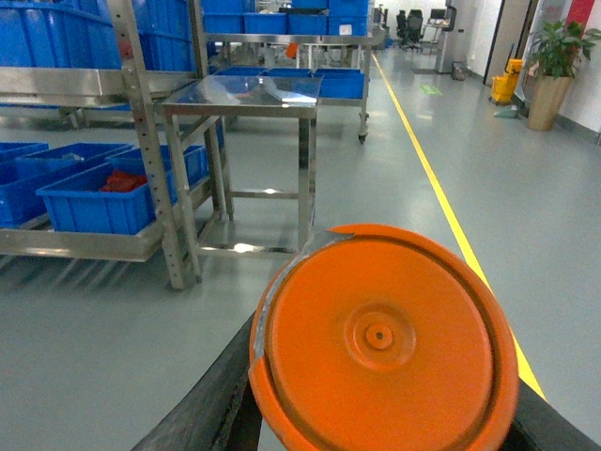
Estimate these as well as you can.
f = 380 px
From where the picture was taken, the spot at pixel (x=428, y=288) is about 6.8 centimetres away.
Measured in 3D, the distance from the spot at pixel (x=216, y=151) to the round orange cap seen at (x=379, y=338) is 198.3 centimetres.
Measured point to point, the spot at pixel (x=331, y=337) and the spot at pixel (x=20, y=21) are 135.0 centimetres apart.
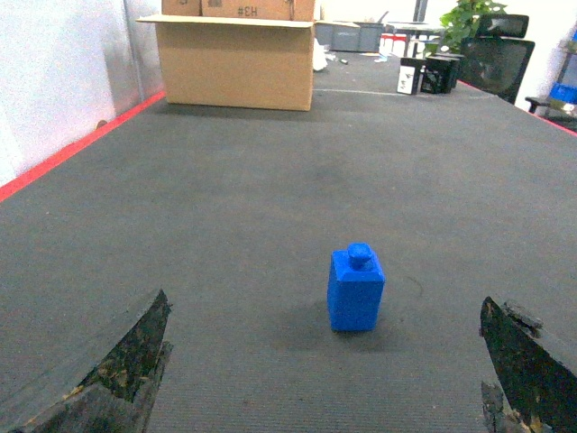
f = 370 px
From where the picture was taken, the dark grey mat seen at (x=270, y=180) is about 68.1 centimetres away.
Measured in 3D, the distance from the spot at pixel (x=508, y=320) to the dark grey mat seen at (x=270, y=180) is 61.0 centimetres.
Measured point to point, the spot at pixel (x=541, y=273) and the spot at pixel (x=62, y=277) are 59.4 centimetres apart.
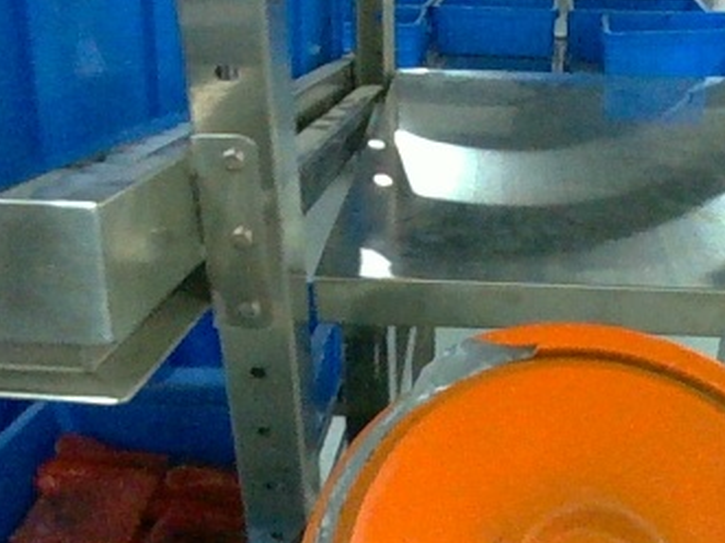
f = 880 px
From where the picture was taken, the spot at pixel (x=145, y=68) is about 69.6 centimetres away.
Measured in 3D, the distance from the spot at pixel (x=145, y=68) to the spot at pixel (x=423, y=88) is 48.9 centimetres.
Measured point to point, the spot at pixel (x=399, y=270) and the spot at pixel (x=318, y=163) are 14.6 centimetres apart.
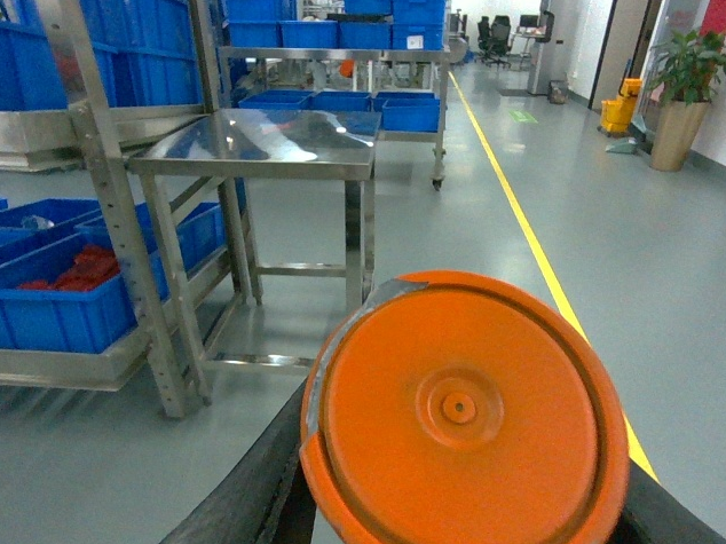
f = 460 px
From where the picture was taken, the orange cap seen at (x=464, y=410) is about 6.6 centimetres away.
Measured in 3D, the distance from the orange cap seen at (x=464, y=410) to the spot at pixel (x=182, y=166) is 108.6 centimetres.
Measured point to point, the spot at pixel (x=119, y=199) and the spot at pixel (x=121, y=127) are 17.5 centimetres apart.
